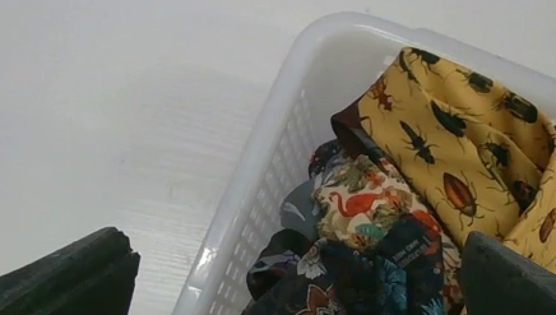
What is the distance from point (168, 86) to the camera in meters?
0.408

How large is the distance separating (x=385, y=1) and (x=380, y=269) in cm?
26.3

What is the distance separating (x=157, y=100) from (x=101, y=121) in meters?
0.041

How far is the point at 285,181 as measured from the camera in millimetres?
309

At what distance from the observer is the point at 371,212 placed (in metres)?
0.262

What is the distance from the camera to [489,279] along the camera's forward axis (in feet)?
0.392

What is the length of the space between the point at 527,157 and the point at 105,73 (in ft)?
0.951

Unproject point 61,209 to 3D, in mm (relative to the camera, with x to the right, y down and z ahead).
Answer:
(-142, 35, 373)

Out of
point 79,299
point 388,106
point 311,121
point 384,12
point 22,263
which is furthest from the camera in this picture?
point 384,12

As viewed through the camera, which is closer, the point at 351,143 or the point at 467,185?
the point at 467,185

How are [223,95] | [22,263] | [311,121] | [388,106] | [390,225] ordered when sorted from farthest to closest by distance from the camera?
[223,95] → [22,263] → [311,121] → [388,106] → [390,225]

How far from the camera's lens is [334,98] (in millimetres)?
329

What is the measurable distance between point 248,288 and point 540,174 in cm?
16.0

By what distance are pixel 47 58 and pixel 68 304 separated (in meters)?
0.337

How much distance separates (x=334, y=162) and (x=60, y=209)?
19.0 cm

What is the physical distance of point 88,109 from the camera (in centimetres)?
39.8

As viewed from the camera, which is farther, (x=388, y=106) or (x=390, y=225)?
(x=388, y=106)

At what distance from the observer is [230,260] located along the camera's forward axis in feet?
0.880

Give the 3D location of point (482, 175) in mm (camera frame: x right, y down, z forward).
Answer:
(101, 9, 267)

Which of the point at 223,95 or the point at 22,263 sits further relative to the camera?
the point at 223,95

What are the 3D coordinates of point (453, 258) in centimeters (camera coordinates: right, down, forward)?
(8.0, 4.6, 24.5)

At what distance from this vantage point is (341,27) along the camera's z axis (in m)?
0.307

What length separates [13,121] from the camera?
39.2 centimetres
